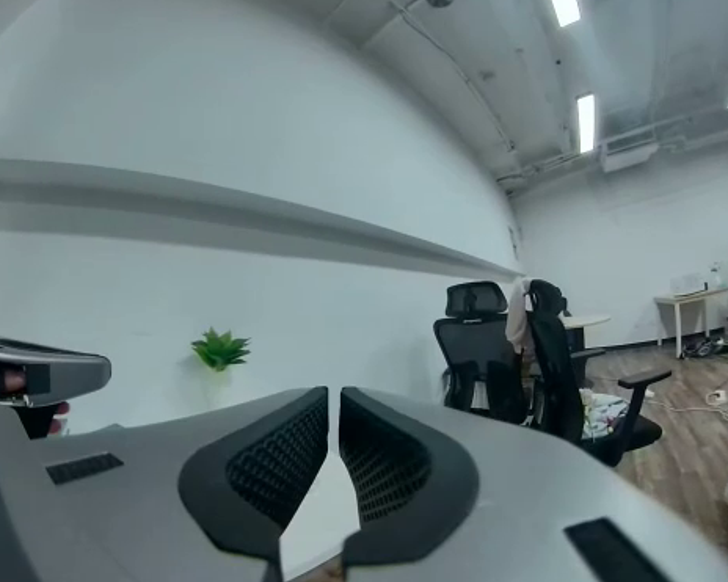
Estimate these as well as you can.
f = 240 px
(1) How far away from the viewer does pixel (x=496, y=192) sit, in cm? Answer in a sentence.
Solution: Measured from the camera, pixel (x=496, y=192) is 316.5 cm away.
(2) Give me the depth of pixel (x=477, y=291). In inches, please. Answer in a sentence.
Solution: Pixel (x=477, y=291) lies at roughly 46.5 in from the camera.
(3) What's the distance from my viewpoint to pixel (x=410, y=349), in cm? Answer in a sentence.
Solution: The distance between the lens and pixel (x=410, y=349) is 136.0 cm.
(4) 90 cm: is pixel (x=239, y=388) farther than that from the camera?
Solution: no
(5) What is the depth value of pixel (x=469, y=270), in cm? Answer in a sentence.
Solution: Seen from the camera, pixel (x=469, y=270) lies at a depth of 215.6 cm.
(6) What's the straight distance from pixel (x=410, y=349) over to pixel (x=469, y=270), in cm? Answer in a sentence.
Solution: The Euclidean distance from pixel (x=410, y=349) to pixel (x=469, y=270) measures 119.6 cm.
